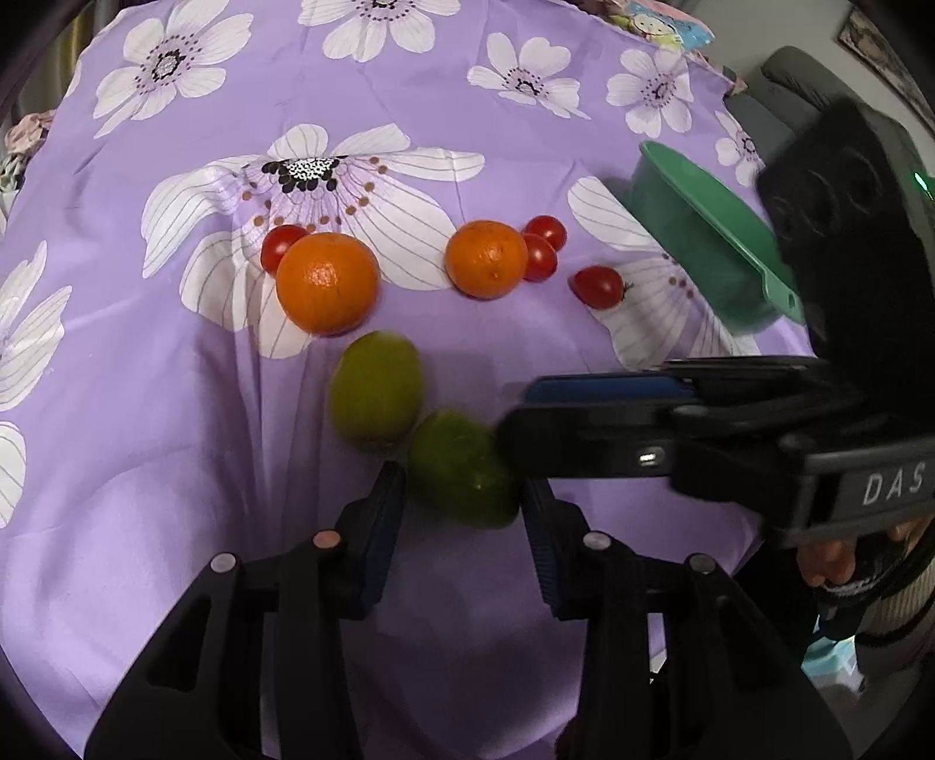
Prompt: Any idea how wide the green lime is?
Response: about 3.8 cm

Prompt: Of the green bowl and the green lime, which has the smaller depth?
Response: the green lime

Prompt: How much distance separates the camera from the purple flowered cloth?
Response: about 8.5 cm

